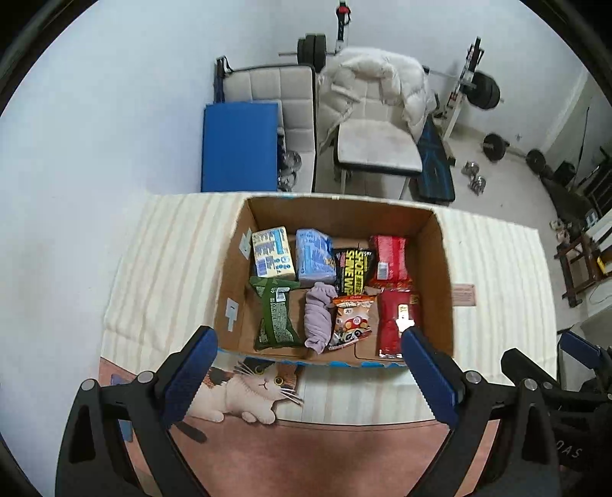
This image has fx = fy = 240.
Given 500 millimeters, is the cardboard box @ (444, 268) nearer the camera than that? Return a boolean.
true
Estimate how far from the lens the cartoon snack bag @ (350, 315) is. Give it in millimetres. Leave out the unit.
337
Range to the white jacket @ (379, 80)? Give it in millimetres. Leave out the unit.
869
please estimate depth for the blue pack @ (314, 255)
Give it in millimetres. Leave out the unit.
394
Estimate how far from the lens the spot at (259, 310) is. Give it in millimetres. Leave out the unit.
394
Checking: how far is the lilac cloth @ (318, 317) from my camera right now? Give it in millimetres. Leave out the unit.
347
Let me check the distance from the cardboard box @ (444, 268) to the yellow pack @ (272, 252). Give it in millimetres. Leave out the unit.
276
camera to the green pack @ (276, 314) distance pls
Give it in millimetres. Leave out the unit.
335
